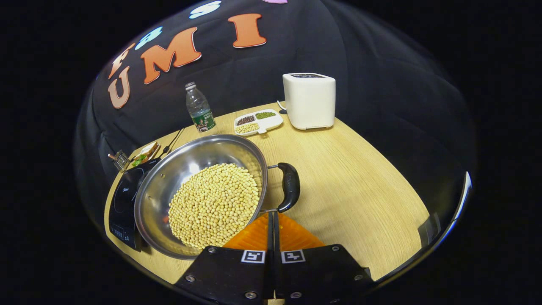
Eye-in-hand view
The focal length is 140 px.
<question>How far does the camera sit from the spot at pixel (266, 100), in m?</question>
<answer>0.640 meters</answer>
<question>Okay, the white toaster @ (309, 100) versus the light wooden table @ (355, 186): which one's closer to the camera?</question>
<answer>The light wooden table</answer>
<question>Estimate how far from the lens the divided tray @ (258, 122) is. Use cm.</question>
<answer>41.5 centimeters</answer>
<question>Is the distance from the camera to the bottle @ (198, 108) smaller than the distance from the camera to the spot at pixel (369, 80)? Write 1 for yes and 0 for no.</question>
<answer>1</answer>
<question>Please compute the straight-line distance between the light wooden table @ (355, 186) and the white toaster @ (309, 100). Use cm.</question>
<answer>24.1 centimeters</answer>
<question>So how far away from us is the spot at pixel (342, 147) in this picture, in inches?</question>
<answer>11.4 inches</answer>
